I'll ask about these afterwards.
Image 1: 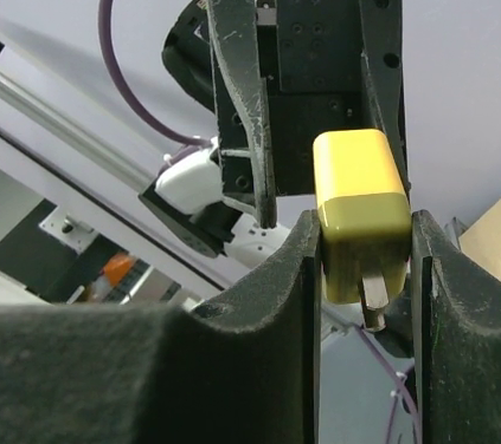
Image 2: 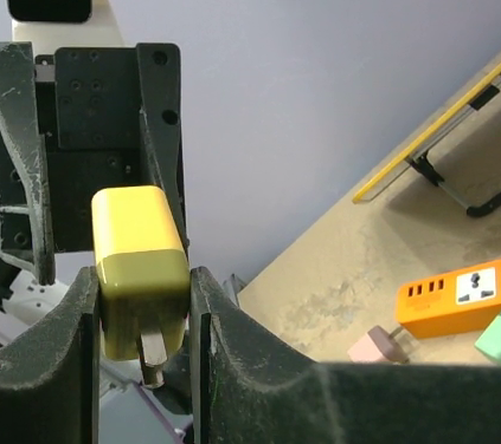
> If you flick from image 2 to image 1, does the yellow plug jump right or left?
Right.
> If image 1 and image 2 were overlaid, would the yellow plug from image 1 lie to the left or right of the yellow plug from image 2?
Right.
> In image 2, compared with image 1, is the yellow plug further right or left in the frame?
Left.
